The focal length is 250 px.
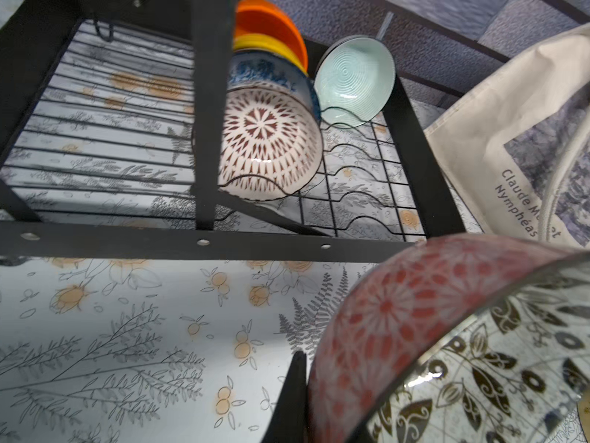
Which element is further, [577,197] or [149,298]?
[577,197]

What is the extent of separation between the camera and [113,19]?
287 mm

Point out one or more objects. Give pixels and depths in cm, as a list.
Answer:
- yellow bowl [261,41]: 21.5 cm
- blue-and-white bowl [261,72]: 19.6 cm
- leaf-patterned bowl [433,307]: 5.6 cm

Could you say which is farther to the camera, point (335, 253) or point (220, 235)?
point (335, 253)

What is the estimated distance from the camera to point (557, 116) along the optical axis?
29.0 centimetres

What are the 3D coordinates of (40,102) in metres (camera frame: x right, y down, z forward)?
(-0.245, -0.107, 0.259)

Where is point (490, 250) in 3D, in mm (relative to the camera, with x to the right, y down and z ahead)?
(51, 7, 61)

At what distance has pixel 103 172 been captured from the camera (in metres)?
0.24

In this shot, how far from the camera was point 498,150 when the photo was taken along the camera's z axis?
1.086 ft

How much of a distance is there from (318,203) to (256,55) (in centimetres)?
15.2

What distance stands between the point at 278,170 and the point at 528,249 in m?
0.23

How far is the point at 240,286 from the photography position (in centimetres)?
23.3

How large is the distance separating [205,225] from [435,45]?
51.8cm

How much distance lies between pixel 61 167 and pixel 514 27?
688 millimetres

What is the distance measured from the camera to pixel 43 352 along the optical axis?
0.18 metres

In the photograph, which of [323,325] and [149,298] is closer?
[149,298]

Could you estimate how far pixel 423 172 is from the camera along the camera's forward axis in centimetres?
30.6

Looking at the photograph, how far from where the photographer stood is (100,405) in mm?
175
